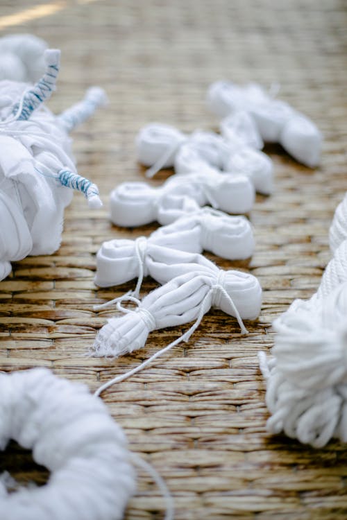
Query: what is distance of the knotted white string near 151,326 to the camera
(Unit: cm)
Result: 69.7 cm
Query: Distance of the white string tie near 141,261 from the lens, in cm?
Result: 72.8 cm
Query: Measure how far the blue thread wrapping near 37,94 and the white string tie near 141,261 are from each other. (Unit: cm)
Result: 15.2 cm
Query: What's the camera's distance to the blue thread wrapping near 37,94, in cm?
Result: 72.8 cm
Query: Estimate the distance from the camera to the spot at 264,419. (Unit: cm)
Result: 65.9 cm
Query: Can you tell how much farther the camera is from the spot at 287,234 than from the spot at 116,408, in cm?
Result: 15.0 cm
